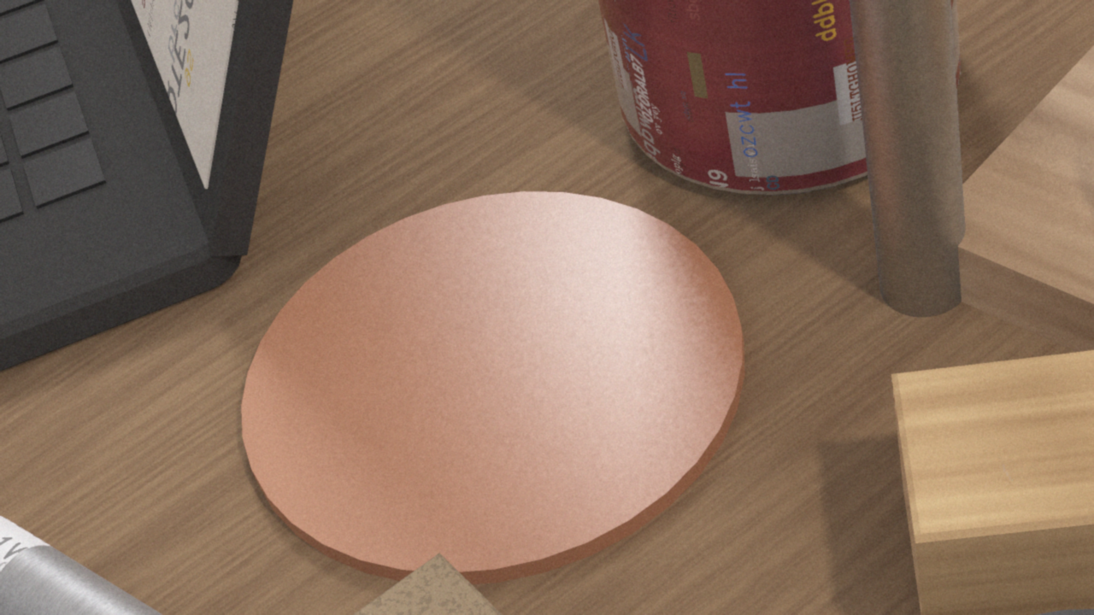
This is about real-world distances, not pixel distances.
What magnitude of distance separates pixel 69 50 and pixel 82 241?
6.9 cm

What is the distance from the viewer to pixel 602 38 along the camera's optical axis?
50.5cm

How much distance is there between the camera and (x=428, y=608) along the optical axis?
0.357m

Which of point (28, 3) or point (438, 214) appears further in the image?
point (28, 3)

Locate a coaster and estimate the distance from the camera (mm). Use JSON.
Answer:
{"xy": [494, 386], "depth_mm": 430}

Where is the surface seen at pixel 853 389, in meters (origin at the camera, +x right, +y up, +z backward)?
(0.058, -0.016, -0.418)

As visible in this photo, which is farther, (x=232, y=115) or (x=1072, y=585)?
(x=232, y=115)

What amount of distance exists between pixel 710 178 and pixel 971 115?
5.8cm

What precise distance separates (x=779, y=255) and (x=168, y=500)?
0.132 metres

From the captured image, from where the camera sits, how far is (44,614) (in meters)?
0.393

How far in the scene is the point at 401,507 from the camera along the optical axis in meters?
0.412

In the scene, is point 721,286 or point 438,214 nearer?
point 721,286

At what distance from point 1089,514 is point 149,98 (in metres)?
0.248

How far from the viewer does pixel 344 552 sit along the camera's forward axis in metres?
0.407

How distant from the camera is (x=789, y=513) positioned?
0.400 m

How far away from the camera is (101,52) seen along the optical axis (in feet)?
1.695

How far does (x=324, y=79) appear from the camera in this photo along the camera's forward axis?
51.4 centimetres

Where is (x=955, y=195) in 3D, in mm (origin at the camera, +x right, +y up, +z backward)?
(76, 21, -409)
